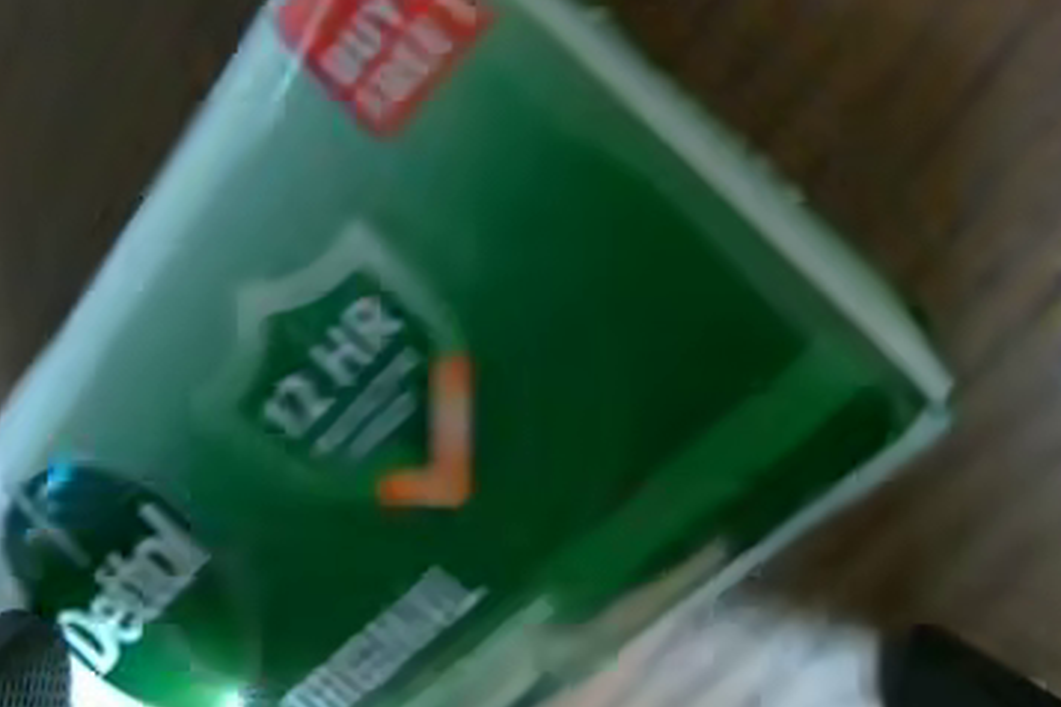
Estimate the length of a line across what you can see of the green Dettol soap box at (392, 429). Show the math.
Real size ≈ 5.4 cm
Edge pixels: (147, 202), (622, 643)
Size in the image = √((622 − 147)² + (643 − 202)²) = 648 px
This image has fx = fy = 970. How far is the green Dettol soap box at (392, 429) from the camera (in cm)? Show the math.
Distance = focal length × real size ÷ size in the image = 970 × 5.4 ÷ 648 = 8.1 cm
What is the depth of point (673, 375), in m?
0.071
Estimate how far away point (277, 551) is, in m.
0.085
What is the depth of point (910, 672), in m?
0.091
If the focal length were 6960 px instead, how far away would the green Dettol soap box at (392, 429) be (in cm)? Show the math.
Distance = focal length × real size ÷ size in the image = 6960 × 5.4 ÷ 648 = 58.0 cm
